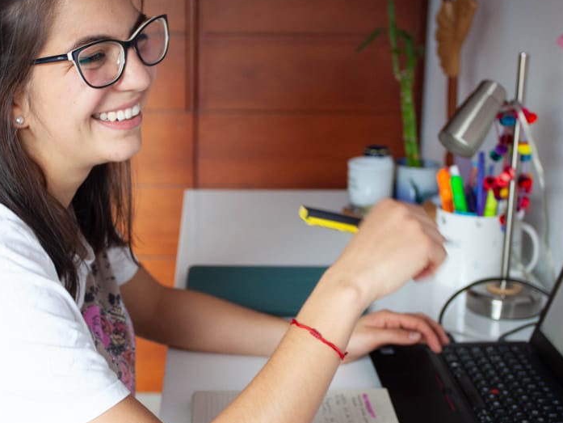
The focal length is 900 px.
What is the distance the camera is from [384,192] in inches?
80.6

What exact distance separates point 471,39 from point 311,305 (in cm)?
147

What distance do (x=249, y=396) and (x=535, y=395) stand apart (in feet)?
1.37

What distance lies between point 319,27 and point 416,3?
0.29 metres

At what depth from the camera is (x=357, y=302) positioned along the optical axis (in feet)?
3.06

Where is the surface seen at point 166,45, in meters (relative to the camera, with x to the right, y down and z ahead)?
(-0.16, -0.23, 1.22)

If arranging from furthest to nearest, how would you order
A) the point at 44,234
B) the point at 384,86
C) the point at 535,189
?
the point at 384,86, the point at 535,189, the point at 44,234

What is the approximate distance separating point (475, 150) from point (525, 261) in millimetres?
317

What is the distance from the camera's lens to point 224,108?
2769 millimetres

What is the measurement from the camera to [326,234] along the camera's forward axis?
1.94 meters

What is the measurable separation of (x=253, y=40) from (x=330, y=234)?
0.97 m

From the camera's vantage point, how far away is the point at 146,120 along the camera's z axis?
2748mm

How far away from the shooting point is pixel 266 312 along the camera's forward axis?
4.88ft

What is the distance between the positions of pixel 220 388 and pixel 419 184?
0.98m

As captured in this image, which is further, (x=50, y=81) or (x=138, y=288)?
(x=138, y=288)

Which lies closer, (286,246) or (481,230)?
(481,230)

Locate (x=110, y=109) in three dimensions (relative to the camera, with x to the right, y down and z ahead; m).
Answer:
(-0.21, -0.13, 1.11)

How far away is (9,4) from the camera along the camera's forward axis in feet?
3.38

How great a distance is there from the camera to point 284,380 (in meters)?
0.90

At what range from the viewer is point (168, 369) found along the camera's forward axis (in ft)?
4.17

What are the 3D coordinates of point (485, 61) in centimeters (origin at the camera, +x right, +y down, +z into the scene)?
(47, -34, 209)

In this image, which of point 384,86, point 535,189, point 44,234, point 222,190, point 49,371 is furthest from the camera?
point 384,86
